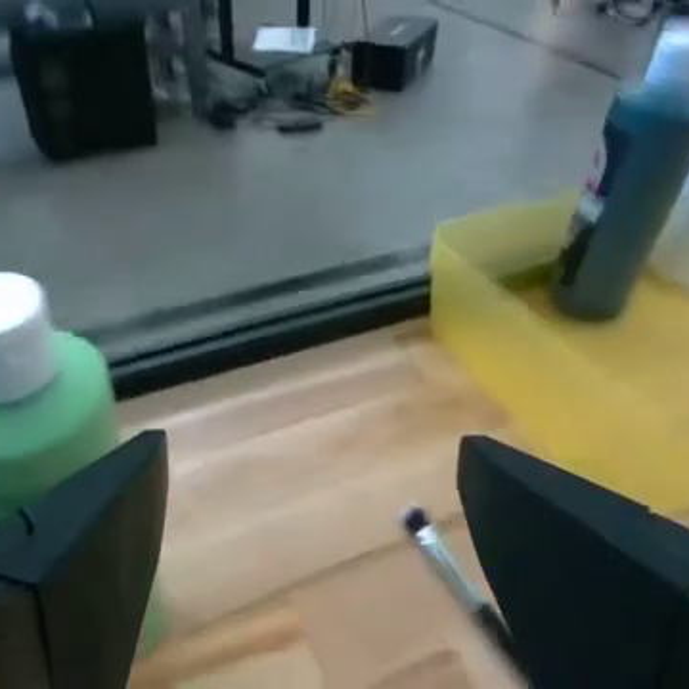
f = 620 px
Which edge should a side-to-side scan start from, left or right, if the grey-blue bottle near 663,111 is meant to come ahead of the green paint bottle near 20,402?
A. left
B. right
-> B
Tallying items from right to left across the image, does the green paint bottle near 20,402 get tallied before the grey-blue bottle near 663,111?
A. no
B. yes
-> A
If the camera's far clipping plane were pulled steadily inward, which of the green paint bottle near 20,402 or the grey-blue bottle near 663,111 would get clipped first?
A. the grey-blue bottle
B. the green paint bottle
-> A
